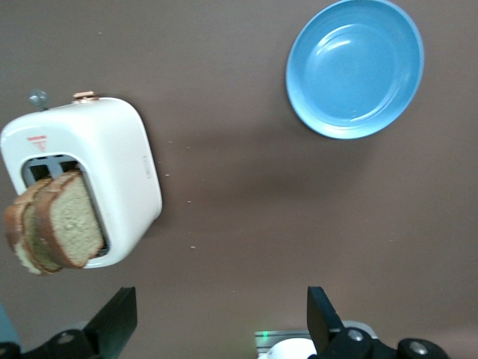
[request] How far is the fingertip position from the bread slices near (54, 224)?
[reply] The separation between the fingertips and the bread slices near (54, 224) measures 25.1cm.
